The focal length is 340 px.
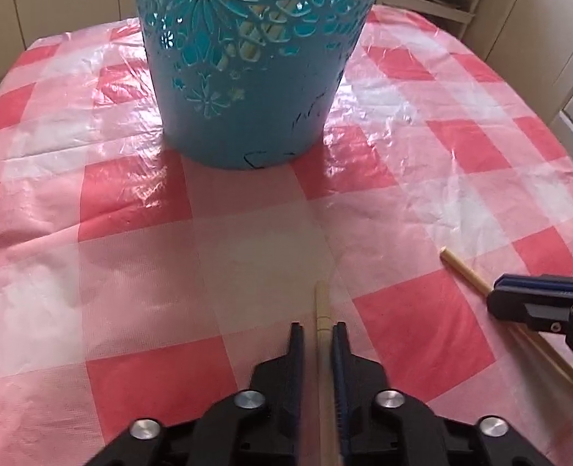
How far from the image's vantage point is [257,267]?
0.145 m

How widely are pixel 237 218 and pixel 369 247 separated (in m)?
0.064

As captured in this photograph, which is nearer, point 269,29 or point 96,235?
point 269,29

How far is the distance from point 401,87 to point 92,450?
0.304 metres

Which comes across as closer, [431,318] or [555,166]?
[431,318]

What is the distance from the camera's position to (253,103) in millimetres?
140

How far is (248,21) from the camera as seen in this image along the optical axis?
104 mm

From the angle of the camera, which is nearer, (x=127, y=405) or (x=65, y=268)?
(x=127, y=405)

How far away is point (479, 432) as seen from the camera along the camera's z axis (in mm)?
57

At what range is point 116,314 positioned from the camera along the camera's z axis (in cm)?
12.3

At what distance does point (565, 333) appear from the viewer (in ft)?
0.348

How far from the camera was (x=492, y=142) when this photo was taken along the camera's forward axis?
0.749 ft

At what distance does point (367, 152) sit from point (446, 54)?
21.7 cm

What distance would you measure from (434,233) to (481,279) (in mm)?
36

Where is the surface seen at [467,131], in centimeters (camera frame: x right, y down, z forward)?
(14.0, -8.2, 23.0)

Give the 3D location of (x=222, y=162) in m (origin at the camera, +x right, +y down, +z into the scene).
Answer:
(-0.034, -0.037, 0.172)

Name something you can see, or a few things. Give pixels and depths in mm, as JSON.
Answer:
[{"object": "chopstick", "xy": [322, 319], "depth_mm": 136}, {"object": "teal basket", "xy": [249, 55], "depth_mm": 117}, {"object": "bench", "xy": [40, 242], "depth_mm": 133}]

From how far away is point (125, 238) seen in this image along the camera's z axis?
0.469 feet
